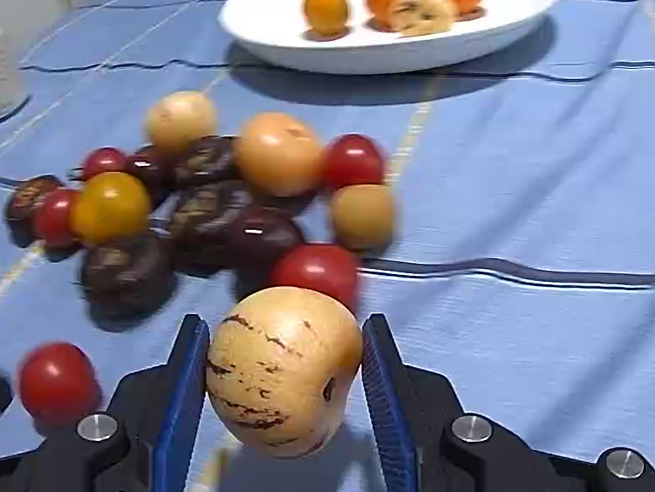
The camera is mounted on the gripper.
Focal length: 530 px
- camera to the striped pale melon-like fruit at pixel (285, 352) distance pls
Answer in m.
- approx. 0.104 metres
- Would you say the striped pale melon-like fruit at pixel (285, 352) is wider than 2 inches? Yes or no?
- no
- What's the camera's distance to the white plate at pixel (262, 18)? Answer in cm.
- approx. 40.8 centimetres
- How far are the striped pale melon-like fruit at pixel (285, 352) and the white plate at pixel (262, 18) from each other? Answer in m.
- approx. 0.353 metres
